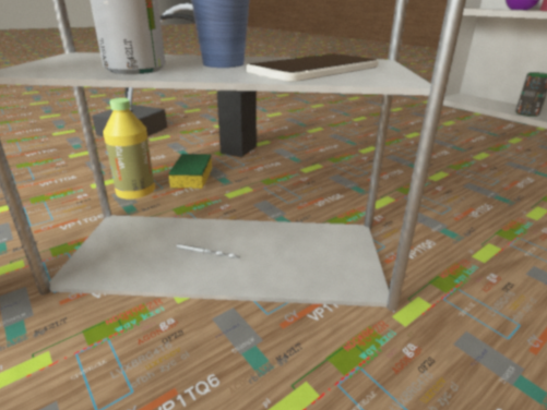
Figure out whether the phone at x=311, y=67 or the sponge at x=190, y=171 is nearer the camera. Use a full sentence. Comparing the sponge at x=190, y=171 and the phone at x=311, y=67, the smaller distance from the camera belongs to the phone.
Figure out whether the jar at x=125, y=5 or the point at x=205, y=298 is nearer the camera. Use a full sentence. Comparing the point at x=205, y=298 and the jar at x=125, y=5, the smaller distance from the camera belongs to the jar at x=125, y=5.
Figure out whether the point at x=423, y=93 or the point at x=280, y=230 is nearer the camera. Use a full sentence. Comparing the point at x=280, y=230 and the point at x=423, y=93, the smaller distance from the camera belongs to the point at x=423, y=93.
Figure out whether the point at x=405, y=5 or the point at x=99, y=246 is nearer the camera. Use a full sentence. Comparing the point at x=99, y=246 and the point at x=405, y=5, the smaller distance from the camera belongs to the point at x=405, y=5.
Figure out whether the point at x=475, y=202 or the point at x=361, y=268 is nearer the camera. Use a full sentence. Comparing the point at x=361, y=268 and the point at x=475, y=202, the smaller distance from the camera belongs to the point at x=361, y=268.
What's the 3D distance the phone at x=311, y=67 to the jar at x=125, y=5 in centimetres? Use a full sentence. The segment joining the phone at x=311, y=67 and the jar at x=125, y=5 has a length of 17.7 cm.
